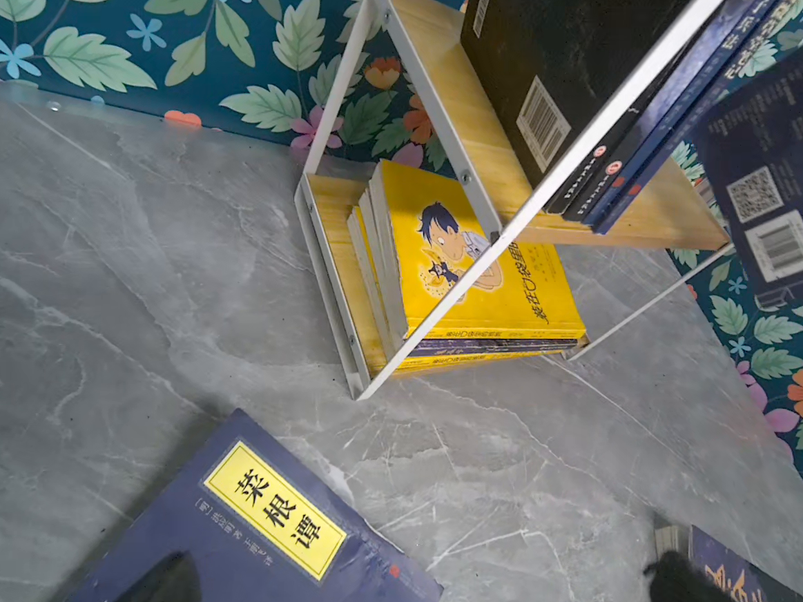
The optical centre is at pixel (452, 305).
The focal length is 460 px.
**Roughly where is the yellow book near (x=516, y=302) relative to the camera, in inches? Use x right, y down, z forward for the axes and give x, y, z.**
3.2, -0.4, 16.7

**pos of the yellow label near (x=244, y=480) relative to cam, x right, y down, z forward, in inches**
-4.5, 3.8, 11.4

